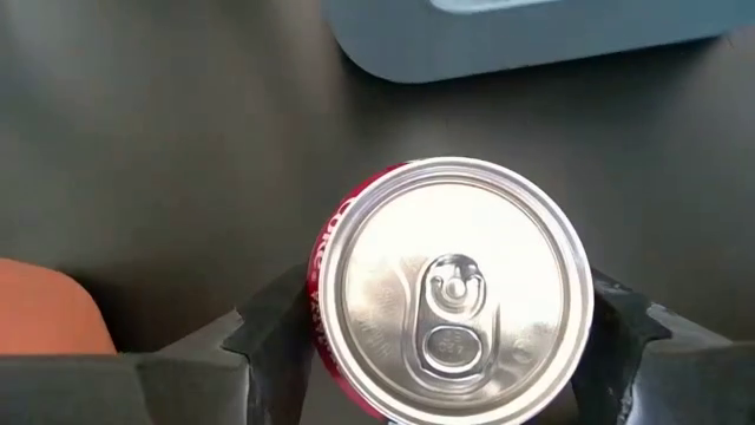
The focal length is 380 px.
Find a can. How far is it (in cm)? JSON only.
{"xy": [450, 278], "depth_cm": 7.5}
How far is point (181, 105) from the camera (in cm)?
22.2
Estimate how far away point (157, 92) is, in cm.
22.4
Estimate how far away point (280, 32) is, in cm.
22.9
